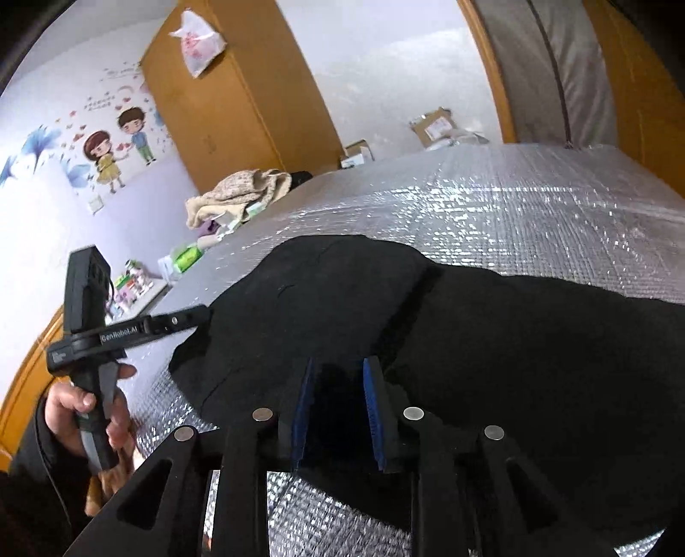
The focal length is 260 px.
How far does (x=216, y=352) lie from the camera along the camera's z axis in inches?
7.94

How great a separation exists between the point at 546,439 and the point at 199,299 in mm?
415

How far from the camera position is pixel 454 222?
0.260 m

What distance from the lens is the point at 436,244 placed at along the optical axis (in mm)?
240

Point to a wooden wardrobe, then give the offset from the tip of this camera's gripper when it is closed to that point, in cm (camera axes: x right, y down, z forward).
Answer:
[222,107], offset (-57.7, -94.7, 83.1)

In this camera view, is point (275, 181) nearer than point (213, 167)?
Yes

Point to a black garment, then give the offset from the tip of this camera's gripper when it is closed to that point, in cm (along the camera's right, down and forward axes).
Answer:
(470, 326), offset (7.2, -1.9, 0.7)

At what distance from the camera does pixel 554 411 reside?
3.42 inches

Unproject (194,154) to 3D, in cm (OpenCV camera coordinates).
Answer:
(-89.3, -85.4, 126.7)

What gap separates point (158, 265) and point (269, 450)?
65.13 inches

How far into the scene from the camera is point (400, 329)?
0.506 feet

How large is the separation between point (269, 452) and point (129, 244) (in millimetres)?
1689

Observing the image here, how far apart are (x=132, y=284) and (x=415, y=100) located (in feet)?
5.751

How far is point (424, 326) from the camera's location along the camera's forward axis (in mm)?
148

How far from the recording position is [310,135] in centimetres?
123.6

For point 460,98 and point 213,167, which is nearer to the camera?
point 460,98

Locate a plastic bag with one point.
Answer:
(197, 38)

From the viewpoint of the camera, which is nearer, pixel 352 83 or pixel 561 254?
pixel 561 254

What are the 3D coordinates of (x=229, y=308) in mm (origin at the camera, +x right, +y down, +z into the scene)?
(-111, 14, 247)

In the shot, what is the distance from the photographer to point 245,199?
0.919m
